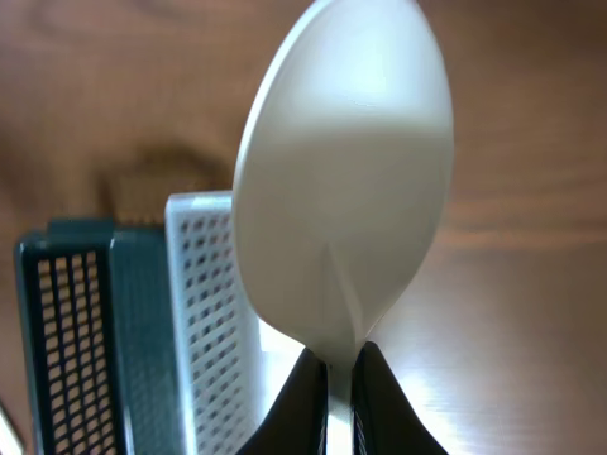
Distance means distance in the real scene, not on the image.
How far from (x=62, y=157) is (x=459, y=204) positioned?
1.183 feet

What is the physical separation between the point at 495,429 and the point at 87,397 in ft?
1.118

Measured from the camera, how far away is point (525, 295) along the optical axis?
0.304 metres

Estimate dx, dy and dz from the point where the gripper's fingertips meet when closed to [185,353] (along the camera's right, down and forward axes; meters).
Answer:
(-0.086, 0.051, 0.190)

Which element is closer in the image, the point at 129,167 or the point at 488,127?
the point at 488,127

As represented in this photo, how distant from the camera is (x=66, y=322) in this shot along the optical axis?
34.4cm

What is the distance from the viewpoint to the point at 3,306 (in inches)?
17.03

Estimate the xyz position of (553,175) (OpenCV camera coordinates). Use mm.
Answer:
(186, -39, 291)

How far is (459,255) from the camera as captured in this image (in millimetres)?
314

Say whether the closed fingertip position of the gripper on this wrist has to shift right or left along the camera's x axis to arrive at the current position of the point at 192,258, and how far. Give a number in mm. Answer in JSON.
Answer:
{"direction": "left", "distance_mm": 83}

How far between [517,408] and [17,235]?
1.584 ft

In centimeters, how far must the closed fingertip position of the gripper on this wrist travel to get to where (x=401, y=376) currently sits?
26.6

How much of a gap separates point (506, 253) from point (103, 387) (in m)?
0.362

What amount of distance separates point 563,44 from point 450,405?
0.289 meters

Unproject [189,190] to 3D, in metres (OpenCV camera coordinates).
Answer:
(-0.099, -0.033, 0.368)

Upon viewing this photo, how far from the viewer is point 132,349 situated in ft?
1.292

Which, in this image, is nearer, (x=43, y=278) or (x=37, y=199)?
(x=43, y=278)

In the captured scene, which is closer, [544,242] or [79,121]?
[544,242]

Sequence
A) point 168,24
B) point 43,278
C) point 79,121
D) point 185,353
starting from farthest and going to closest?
point 79,121 → point 168,24 → point 43,278 → point 185,353

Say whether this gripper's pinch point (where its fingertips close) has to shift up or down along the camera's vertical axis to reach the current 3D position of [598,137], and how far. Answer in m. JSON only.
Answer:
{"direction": "up", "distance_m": 0.100}

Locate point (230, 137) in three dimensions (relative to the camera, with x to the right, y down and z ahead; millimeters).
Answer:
(-61, -77, 353)

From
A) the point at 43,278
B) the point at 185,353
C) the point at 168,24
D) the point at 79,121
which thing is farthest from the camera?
the point at 79,121

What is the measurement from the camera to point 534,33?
11.26 inches

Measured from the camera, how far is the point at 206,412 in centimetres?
30.5

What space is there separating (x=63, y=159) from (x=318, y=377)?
0.404 m

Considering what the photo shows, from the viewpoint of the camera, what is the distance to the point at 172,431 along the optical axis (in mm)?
394

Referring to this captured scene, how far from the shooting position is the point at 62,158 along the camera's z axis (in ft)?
1.308
